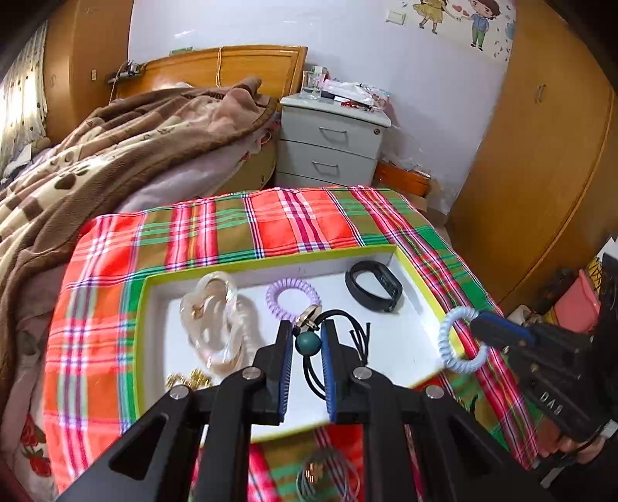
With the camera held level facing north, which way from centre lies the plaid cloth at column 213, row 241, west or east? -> west
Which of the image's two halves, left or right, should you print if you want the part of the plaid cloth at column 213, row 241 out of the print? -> right
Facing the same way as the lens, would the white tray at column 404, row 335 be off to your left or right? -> right
